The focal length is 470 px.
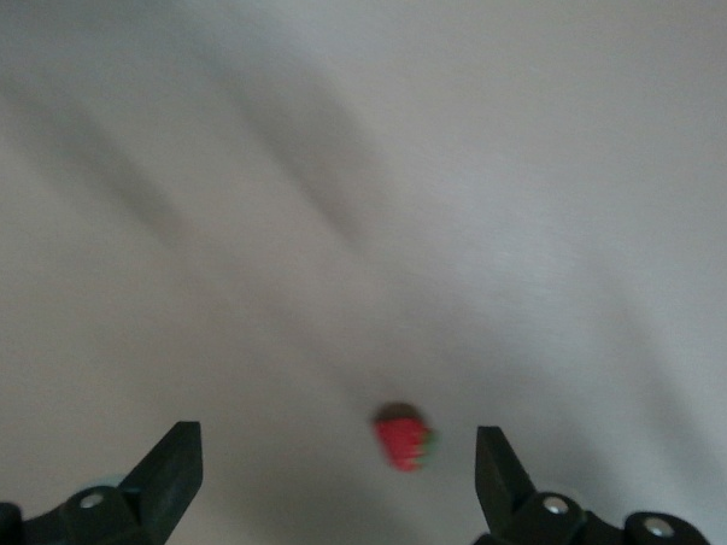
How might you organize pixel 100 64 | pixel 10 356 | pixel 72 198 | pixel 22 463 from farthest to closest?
pixel 22 463 → pixel 10 356 → pixel 72 198 → pixel 100 64

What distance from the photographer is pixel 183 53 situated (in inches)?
8.51

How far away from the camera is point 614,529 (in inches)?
4.04

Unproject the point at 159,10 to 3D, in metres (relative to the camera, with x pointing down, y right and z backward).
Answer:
(-0.118, -0.092, -0.210)

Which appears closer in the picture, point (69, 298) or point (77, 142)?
point (77, 142)

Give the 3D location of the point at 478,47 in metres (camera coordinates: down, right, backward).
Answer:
(-0.105, 0.054, -0.217)

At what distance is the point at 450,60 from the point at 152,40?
0.138 m

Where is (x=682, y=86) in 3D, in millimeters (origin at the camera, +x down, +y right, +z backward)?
(-91, 155, -224)

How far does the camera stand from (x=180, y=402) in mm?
284

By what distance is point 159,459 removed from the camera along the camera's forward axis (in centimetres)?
12.4

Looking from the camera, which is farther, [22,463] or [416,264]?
[22,463]

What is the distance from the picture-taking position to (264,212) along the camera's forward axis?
0.244 meters

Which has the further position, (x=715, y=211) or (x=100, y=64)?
(x=715, y=211)

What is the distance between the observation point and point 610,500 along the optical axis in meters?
0.319

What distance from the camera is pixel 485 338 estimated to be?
0.272m

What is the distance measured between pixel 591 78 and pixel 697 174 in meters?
0.079

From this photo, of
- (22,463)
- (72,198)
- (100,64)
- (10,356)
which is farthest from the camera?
(22,463)

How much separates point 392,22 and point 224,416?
23.9 cm

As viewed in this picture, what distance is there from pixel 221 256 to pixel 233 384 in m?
0.081

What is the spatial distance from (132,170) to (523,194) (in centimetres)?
20.0

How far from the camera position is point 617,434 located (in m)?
0.298

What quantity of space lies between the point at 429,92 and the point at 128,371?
0.231 m

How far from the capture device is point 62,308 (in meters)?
0.261
